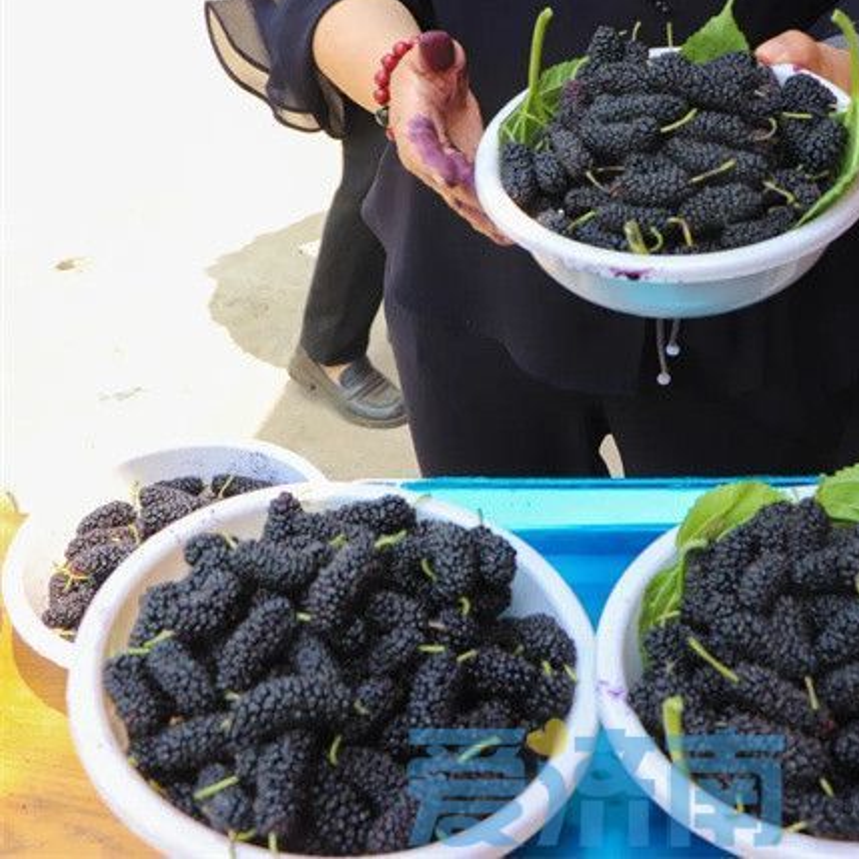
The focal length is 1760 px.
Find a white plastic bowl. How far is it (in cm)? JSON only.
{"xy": [671, 269], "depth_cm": 102.4}
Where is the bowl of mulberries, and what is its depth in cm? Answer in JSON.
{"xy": [677, 173], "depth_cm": 106.9}
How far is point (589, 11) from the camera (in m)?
1.137
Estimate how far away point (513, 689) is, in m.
0.948
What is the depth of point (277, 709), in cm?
90.1
